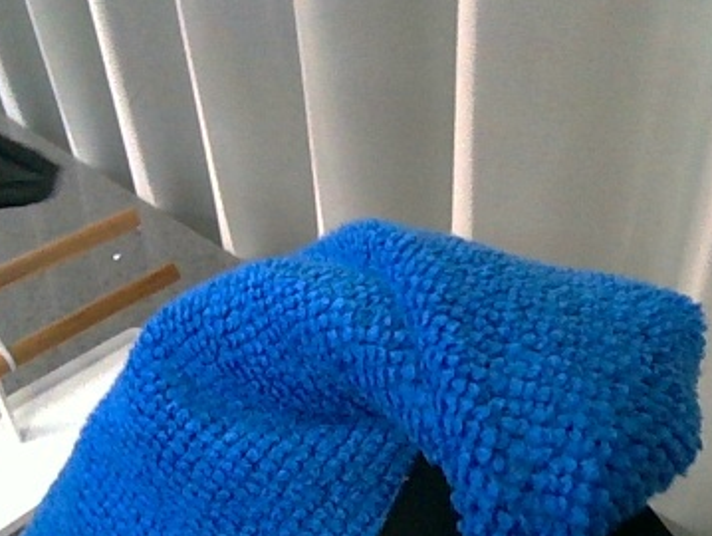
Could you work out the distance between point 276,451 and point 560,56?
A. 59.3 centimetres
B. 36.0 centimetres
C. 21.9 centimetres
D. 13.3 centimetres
B
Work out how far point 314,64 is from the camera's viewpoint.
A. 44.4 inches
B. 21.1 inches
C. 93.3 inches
B
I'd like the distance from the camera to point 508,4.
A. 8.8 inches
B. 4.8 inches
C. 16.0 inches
C
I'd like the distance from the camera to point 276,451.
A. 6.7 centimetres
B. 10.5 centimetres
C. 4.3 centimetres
B
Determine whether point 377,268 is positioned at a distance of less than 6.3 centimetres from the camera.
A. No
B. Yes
A
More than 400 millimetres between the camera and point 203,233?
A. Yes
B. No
A
